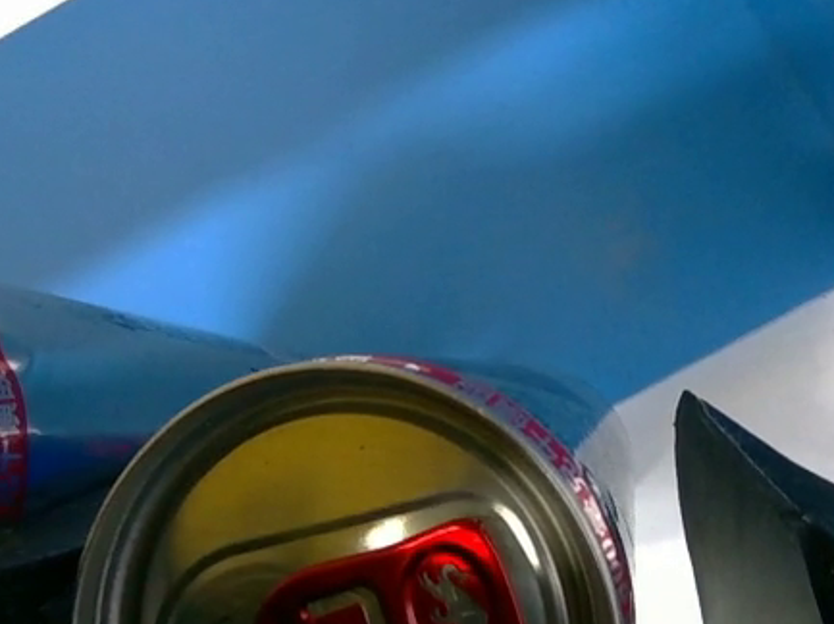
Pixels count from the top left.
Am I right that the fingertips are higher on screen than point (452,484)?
Yes

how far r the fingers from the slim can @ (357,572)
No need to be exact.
About 0.08 meters

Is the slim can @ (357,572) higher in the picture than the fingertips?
No

